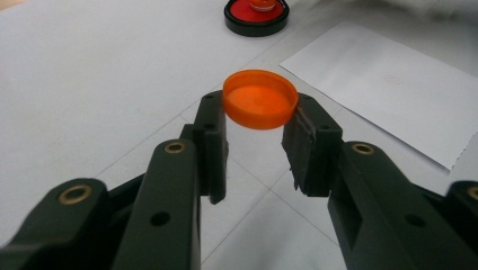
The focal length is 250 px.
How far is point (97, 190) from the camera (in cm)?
6.2
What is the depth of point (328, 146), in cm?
8.5
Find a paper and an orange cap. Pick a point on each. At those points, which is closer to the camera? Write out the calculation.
Paper: at (408, 92), depth ≈ 19.4 cm
Orange cap: at (259, 93), depth ≈ 11.6 cm
Comparison: 11.6 < 19.4
Answer: orange cap
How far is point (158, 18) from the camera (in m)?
0.271
